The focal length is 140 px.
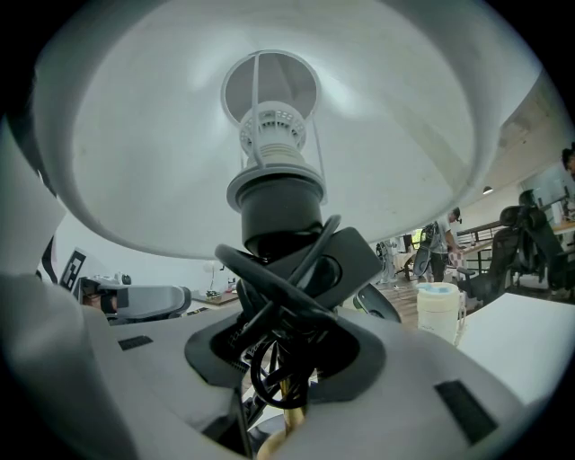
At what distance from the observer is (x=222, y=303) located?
982mm
